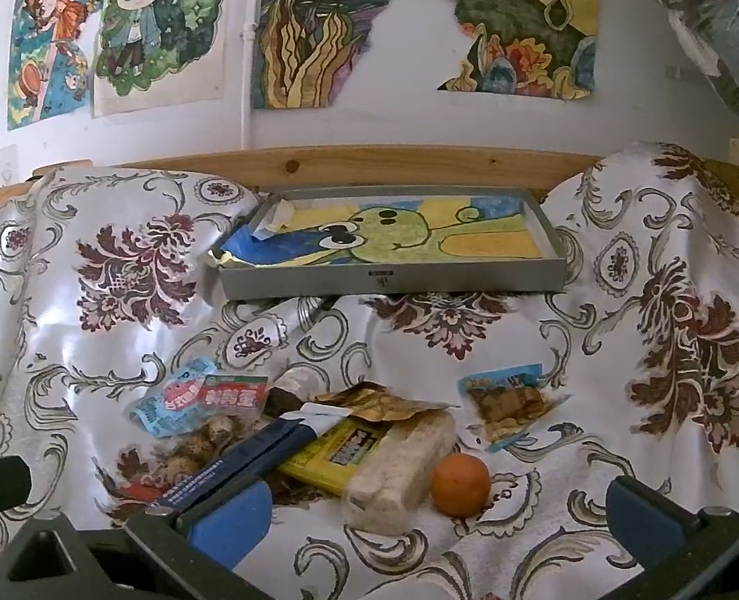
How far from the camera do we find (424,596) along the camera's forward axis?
0.206 metres

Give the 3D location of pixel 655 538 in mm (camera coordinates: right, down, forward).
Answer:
(58, 48, 85)

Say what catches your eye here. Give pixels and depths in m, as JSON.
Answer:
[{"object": "patterned bedspread", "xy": [675, 364], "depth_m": 0.301}, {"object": "yellow packet", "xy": [340, 451], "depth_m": 0.336}, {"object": "small blue-edged snack pack", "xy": [513, 402], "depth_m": 0.386}, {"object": "grey tray", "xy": [392, 285], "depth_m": 0.503}, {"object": "dark blue stick sachet", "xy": [240, 457], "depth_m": 0.306}, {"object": "pale rice-cracker pack", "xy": [402, 468], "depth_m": 0.285}]

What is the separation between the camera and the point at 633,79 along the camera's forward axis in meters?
0.690

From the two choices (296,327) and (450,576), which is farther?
(296,327)

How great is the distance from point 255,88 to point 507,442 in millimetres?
669

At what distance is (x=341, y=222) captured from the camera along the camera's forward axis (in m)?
0.686

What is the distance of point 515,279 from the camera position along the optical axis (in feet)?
1.606

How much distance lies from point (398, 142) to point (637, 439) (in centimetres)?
59.4

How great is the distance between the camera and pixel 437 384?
1.409 ft

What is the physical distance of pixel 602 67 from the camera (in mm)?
692

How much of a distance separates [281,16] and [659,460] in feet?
2.576

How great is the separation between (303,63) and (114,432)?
0.611 m

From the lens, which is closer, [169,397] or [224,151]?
[169,397]

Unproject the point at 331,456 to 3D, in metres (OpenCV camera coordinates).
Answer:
(-0.026, 0.101, 0.327)

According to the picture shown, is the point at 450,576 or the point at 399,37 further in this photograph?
the point at 399,37

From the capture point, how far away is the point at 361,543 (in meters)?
0.251

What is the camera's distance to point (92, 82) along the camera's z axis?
78.6cm
